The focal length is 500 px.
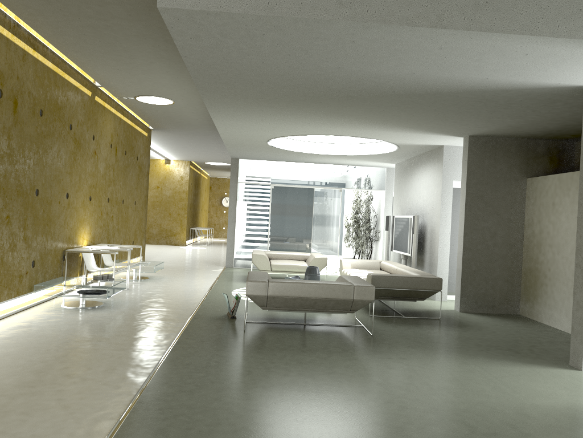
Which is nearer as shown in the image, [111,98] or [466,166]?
[466,166]

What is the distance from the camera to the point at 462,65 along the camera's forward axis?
440 cm

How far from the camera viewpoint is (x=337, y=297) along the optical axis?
5740 millimetres

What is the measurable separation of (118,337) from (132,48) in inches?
139

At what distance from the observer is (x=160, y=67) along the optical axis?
7.03m

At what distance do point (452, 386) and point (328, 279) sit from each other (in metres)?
7.03

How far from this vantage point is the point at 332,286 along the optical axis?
574 cm

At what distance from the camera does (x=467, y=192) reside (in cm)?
772

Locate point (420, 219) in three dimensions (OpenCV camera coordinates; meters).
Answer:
(2.51, 0.02, 9.83)

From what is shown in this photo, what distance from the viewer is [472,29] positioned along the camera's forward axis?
3.61m

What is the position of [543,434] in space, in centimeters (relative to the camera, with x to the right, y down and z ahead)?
(161, 138, 323)

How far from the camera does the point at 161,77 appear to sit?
7.57 m

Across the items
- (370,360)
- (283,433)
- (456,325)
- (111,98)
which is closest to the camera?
(283,433)

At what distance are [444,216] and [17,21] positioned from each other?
6866 mm

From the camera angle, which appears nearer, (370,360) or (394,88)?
(370,360)

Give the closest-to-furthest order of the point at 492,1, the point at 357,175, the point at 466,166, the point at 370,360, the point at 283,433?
the point at 283,433, the point at 492,1, the point at 370,360, the point at 466,166, the point at 357,175

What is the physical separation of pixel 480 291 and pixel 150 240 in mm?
14332

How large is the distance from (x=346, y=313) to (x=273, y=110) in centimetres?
277

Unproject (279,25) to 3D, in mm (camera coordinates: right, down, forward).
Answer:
(-86, -1414, 3705)

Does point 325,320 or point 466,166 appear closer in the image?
point 325,320

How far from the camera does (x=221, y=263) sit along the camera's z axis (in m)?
13.3

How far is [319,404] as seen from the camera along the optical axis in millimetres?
3554

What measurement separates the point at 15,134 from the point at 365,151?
669cm
